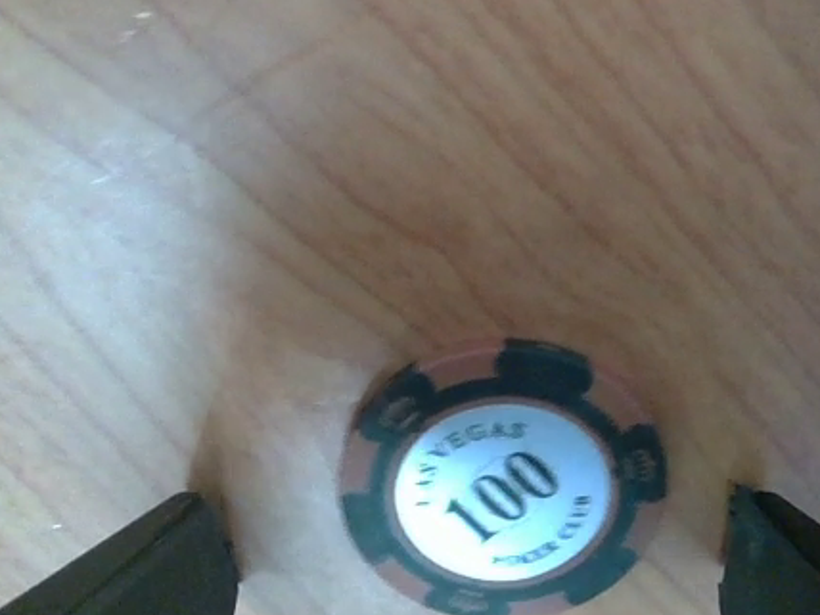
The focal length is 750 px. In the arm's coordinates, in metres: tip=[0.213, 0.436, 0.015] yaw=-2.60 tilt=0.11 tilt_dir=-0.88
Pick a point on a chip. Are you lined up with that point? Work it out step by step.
Chip: at (506, 466)
Going straight down, the gripper lands at: (474, 529)
Error right in the picture ≈ 0.004 m
Error up in the picture ≈ 0.010 m
Picture right, in the arm's axes = (cos(yaw), sin(yaw)) = (cos(-2.60), sin(-2.60)) = (-0.857, -0.516)
Picture up, in the arm's axes = (-sin(yaw), cos(yaw)) = (0.516, -0.857)
Move = error right · picture right + error up · picture up = 0.004 · (-0.857, -0.516) + 0.010 · (0.516, -0.857) = (0.002, -0.011) m
Goal = tip + move = (0.213, 0.436) + (0.002, -0.011) = (0.215, 0.425) m
Length of the move = √(0.002² + (-0.011)²) = 0.011 m
Lined up (within 0.02 m)? 0.011 < 0.02, so yes
